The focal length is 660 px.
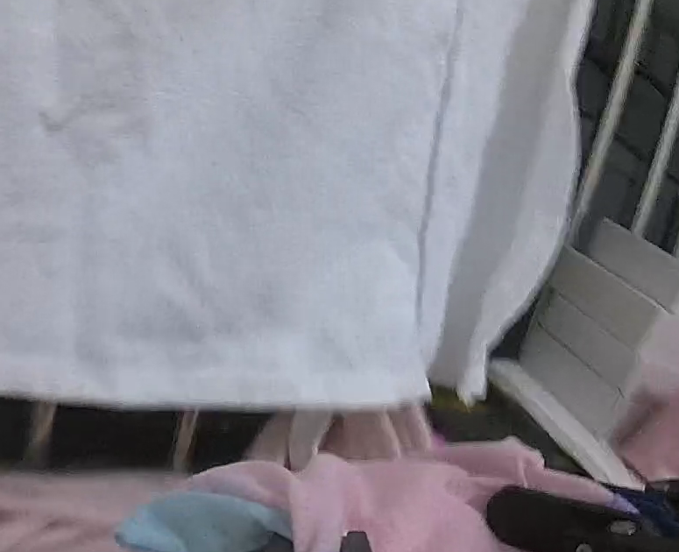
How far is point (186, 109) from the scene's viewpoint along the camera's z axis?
1.386ft

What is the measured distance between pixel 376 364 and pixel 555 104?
0.30 metres

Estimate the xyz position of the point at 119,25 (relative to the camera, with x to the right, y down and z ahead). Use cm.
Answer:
(-14.0, -17.0, 39.0)

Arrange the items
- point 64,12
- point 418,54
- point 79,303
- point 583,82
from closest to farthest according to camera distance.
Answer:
point 64,12
point 79,303
point 418,54
point 583,82

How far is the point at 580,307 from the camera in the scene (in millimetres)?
671

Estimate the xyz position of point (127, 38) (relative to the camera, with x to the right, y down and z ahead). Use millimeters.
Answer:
(-136, -161, 395)

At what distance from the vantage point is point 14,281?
1.300 feet

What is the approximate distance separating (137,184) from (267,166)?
9.0cm

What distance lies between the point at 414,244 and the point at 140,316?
0.21 m

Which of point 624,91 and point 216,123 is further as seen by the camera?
point 624,91

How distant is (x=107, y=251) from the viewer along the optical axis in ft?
1.37

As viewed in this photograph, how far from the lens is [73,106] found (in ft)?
1.28

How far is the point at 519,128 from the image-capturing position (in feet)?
1.87

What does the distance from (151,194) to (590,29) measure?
0.56 meters

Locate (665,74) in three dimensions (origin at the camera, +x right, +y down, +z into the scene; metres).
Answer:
(0.443, -0.294, 0.787)

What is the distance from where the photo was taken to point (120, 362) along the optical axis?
16.78 inches

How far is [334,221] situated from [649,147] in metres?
0.55

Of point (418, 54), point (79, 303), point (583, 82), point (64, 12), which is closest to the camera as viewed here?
point (64, 12)

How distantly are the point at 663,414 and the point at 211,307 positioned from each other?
1.414ft

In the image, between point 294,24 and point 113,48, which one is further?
point 294,24

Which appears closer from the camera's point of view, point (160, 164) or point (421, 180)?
point (160, 164)

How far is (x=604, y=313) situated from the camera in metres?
0.64

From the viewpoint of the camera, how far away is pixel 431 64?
1.597 ft
